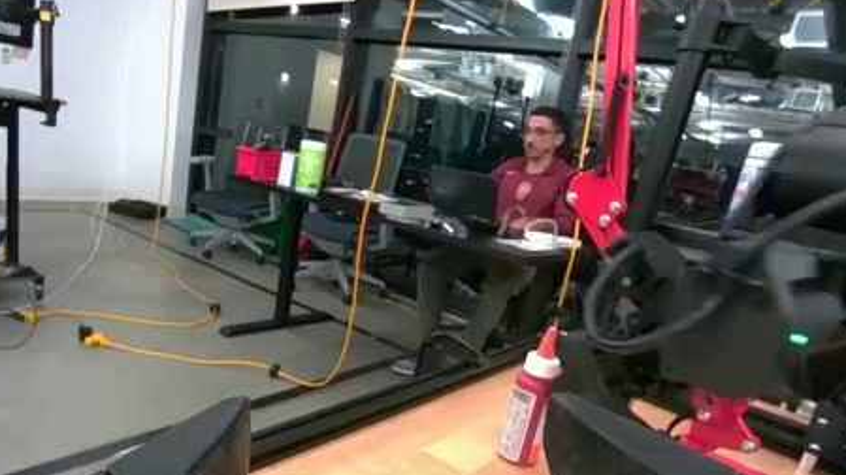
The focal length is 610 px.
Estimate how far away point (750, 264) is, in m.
0.29
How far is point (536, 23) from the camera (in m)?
3.81
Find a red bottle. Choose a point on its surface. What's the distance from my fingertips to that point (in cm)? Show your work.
Where the fingertips would meet: pixel (403, 427), depth ~ 11.0 cm
Red bottle: pixel (519, 449), depth ~ 51.7 cm
Ahead = object depth - fingertip depth = 51.7 - 11.0 = 40.7 cm
Right of the fingertips ~ 13.6 cm
Down from the fingertips ~ 9.0 cm
Total distance = sqrt(ahead**2 + right**2 + down**2) = sqrt(40.7**2 + 13.6**2 + 9.0**2) = 43.8 cm
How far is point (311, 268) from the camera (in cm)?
371.4
